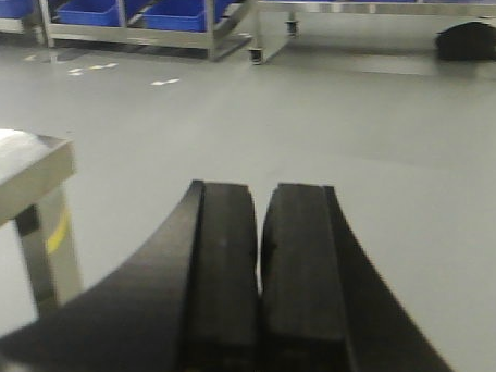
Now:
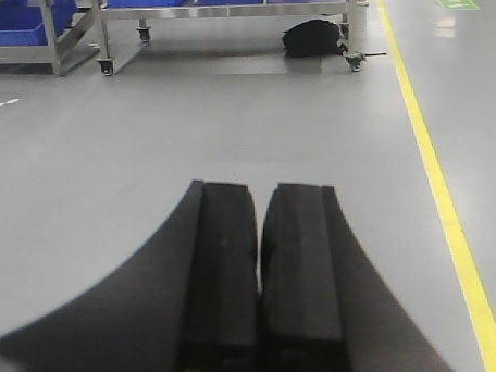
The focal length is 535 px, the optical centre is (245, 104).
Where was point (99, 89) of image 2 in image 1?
[248, 77]
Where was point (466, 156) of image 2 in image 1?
out of view
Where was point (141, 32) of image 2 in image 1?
[289, 24]
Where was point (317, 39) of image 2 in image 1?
[473, 43]
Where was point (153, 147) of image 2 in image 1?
[296, 135]
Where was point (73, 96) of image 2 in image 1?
[224, 80]
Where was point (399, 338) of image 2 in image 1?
on the gripper
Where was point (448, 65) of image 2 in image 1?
out of view
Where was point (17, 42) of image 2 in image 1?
[180, 27]
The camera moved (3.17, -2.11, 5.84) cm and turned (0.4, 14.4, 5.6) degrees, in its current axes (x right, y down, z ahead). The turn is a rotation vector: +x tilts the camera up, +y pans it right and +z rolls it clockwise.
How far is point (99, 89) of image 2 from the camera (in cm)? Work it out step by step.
Match in image 1: (248, 77)
Lens distortion: small
With the camera's turn undone = (248, 77) rotated by (-0.4, -14.4, -5.6) degrees = (108, 87)
Disparity in x = 108 − 99 = 9 px, too small to triangulate
Depth by eye ≈ 280.0 cm
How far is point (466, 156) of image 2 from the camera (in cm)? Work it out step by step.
Match in image 1: out of view, so can't triangulate
Depth by eye ≈ 198.2 cm
